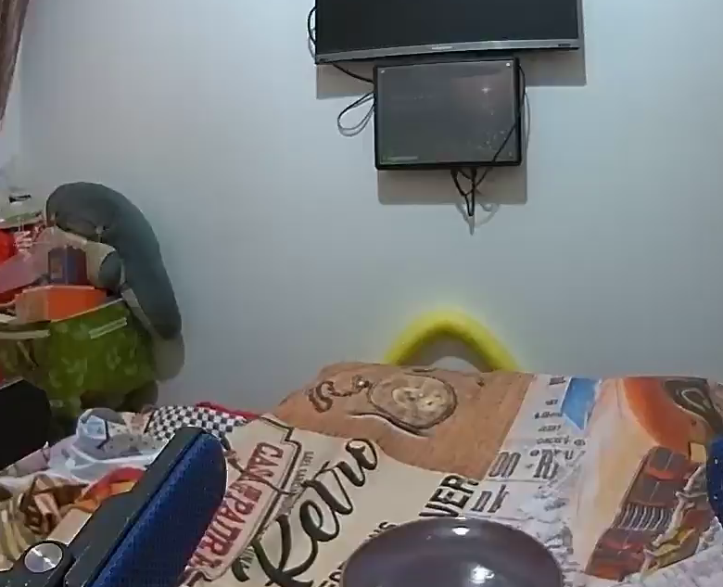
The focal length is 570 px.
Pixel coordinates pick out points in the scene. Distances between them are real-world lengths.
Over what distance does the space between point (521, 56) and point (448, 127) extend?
0.958 feet

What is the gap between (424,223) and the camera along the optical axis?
1.588 meters

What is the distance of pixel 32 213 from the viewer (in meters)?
1.882

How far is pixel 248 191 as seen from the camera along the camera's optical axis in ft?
5.646

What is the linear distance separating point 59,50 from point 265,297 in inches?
50.84

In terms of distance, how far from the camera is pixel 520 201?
1.502 m

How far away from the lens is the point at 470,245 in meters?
1.564

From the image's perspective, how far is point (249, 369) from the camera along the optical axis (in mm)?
1835

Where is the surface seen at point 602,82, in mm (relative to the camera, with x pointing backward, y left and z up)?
(-1373, -635, 574)

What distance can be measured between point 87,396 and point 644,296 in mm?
1631

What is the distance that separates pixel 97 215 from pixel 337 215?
0.787 metres

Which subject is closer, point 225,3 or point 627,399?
point 627,399

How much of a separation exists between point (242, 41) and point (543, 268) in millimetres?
1141

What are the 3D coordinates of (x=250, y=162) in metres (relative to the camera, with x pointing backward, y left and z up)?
(-1.703, 0.345, 0.392)

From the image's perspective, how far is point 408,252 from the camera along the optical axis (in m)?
1.618

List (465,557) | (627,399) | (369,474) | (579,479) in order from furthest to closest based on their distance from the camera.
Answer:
(627,399)
(369,474)
(579,479)
(465,557)

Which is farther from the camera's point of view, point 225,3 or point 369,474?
point 225,3

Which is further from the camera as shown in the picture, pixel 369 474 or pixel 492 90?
pixel 492 90

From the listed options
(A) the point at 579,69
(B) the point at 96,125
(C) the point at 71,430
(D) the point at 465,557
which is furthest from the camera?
(B) the point at 96,125

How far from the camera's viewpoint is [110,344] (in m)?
1.674

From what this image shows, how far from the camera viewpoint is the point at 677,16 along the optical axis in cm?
127.0

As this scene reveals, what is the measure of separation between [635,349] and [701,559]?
114.6 centimetres

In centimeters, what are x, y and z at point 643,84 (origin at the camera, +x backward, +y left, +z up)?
(-134.1, -74.5, 56.9)
